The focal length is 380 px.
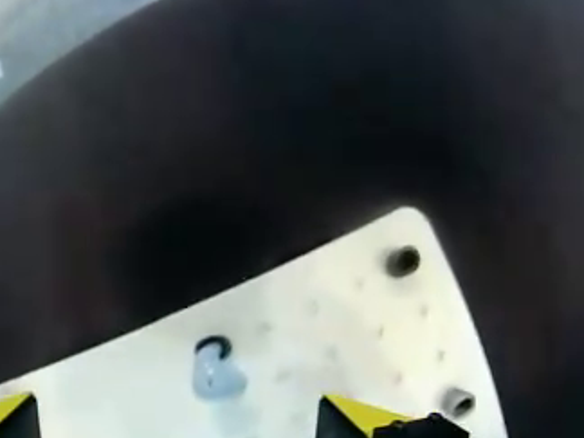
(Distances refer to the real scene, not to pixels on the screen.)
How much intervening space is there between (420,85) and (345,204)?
77 millimetres

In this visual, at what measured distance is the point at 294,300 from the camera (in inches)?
5.65

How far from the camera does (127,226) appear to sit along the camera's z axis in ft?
0.533

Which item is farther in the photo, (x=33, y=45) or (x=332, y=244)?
(x=33, y=45)

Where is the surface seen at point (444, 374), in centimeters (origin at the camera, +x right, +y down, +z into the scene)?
(6.2, 5.6, 13.1)

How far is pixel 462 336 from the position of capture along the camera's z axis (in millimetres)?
135

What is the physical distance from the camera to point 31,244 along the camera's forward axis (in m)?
0.163

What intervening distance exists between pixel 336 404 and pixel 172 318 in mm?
76

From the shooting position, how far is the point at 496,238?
153mm

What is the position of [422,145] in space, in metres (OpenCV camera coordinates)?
(0.061, -0.034, 0.167)

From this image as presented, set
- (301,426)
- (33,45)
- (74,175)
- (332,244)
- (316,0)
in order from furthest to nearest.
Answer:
(33,45) → (316,0) → (74,175) → (332,244) → (301,426)

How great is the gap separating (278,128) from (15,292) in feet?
0.512

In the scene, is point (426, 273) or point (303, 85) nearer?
point (426, 273)

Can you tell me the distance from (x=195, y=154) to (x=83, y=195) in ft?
0.199

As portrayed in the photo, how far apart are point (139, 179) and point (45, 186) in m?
0.058

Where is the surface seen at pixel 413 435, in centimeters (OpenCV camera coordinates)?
(3.4, 5.1, 8.1)

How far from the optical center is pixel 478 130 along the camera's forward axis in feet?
0.554

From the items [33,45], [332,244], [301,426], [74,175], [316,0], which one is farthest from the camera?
[33,45]

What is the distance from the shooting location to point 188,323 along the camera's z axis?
0.143m

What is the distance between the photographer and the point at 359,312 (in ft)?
0.460

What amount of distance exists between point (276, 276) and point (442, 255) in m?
0.068

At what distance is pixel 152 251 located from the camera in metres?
0.158
